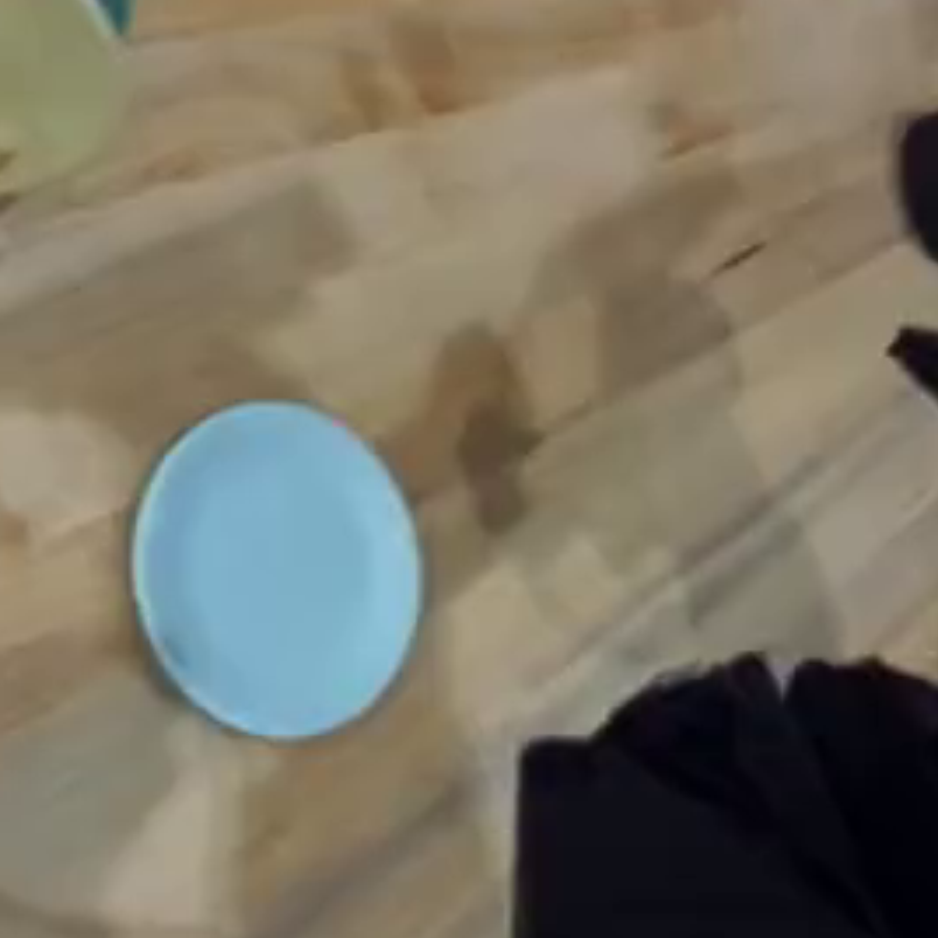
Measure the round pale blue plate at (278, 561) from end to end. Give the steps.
True span ≈ 11.3 cm
Edges: (276, 404), (276, 736)
Span in the image = 736 − 404 = 332 px
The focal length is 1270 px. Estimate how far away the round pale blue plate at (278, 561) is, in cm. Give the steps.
Depth = focal length × true span ÷ span in the image = 1270 × 11.3 ÷ 332 = 43.2 cm
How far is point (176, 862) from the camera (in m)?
0.405
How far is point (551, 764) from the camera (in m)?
0.160
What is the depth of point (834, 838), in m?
0.156
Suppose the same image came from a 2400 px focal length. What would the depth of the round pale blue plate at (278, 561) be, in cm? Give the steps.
Depth = focal length × true span ÷ span in the image = 2400 × 11.3 ÷ 332 = 81.7 cm
